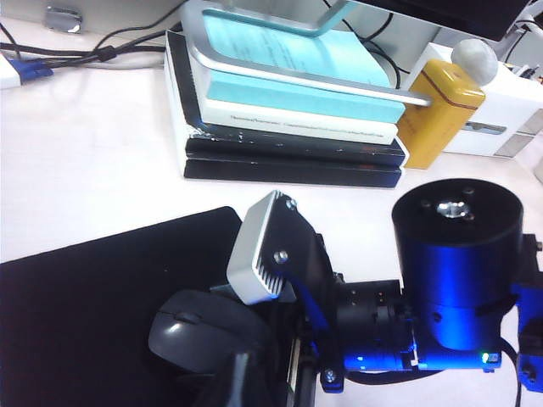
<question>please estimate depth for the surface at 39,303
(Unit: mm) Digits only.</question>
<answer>279</answer>
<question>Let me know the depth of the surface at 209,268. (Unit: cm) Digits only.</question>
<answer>34.6</answer>
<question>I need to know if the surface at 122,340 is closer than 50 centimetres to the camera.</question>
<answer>yep</answer>
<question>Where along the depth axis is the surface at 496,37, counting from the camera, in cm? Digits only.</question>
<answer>51.5</answer>
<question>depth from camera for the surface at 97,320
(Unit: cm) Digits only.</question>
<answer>28.5</answer>
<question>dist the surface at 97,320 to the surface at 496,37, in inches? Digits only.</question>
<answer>22.6</answer>
